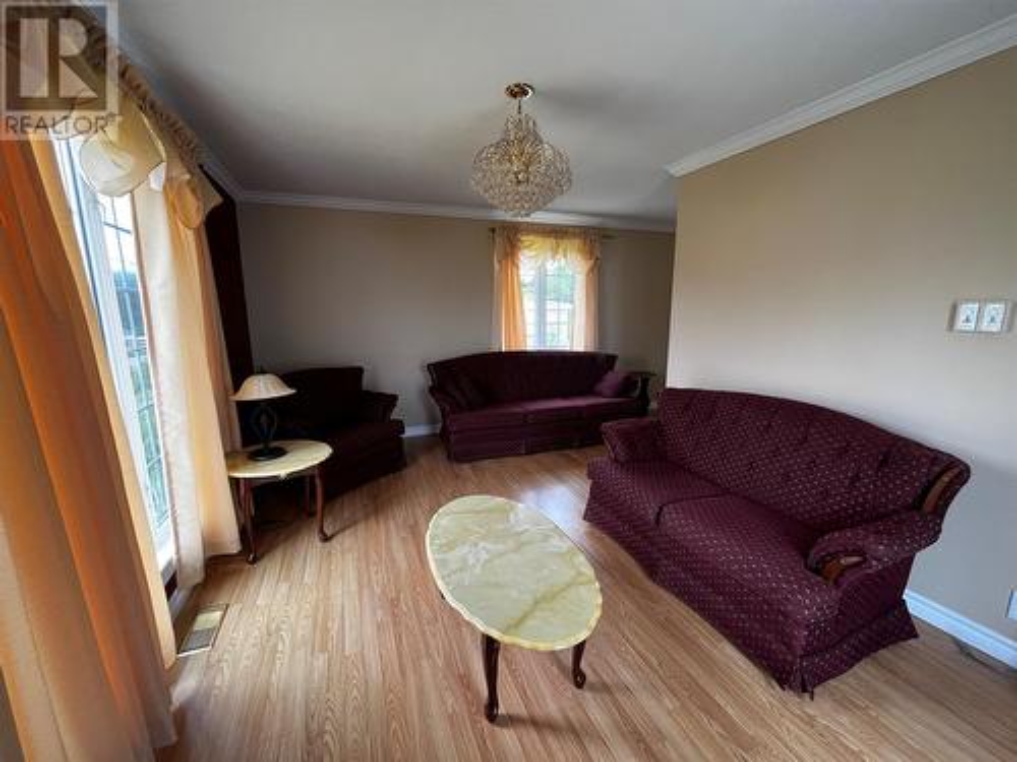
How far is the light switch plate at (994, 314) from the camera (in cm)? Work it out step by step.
Edges: (994, 300), (994, 333)
True size ~ 13.2 cm
Size in the image = 333 - 300 = 33 px
Focal length ~ 400 px
Distance = focal length * true size / size in the image = 400 * 13.2 / 33 = 160.0 cm
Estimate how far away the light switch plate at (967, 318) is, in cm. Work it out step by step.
Edges: (966, 300), (966, 332)
True size ~ 13.3 cm
Size in the image = 332 - 300 = 32 px
Distance = focal length * true size / size in the image = 400 * 13.3 / 32 = 166.2 cm
